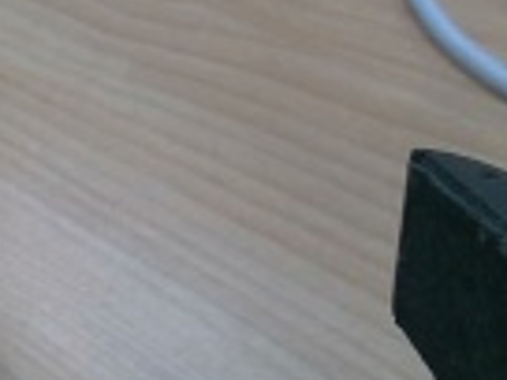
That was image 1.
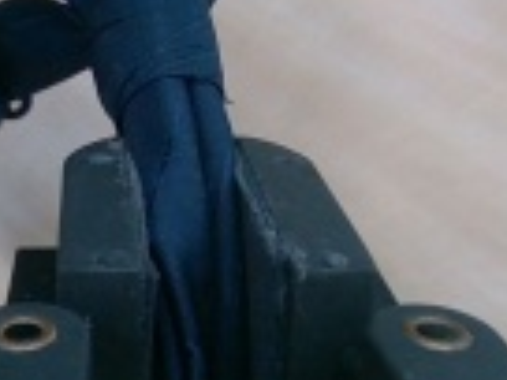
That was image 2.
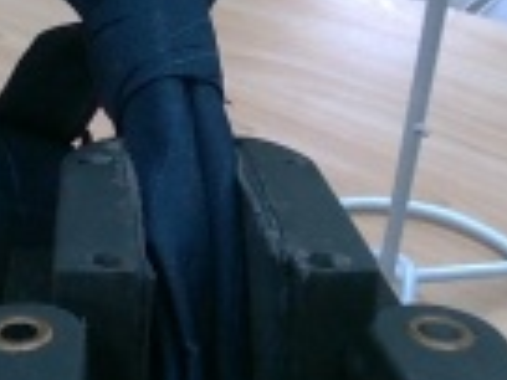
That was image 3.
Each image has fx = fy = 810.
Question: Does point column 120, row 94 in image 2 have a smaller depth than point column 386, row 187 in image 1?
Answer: yes

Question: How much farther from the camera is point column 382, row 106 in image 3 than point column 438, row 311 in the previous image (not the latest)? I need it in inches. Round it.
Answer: 14 inches

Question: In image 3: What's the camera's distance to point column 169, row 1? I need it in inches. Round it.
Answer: 4 inches

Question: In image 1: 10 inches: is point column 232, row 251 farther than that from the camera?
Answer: no

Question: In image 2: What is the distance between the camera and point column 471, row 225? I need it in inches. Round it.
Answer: 6 inches

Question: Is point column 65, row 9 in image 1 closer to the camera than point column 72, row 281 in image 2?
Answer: no

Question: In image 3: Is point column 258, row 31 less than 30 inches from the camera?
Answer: yes

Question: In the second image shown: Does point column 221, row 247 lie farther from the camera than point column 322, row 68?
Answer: no

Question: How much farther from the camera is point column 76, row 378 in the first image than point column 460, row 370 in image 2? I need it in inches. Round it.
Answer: 3 inches

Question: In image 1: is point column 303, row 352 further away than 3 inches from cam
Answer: yes

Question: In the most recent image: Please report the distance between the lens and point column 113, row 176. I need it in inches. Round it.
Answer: 4 inches

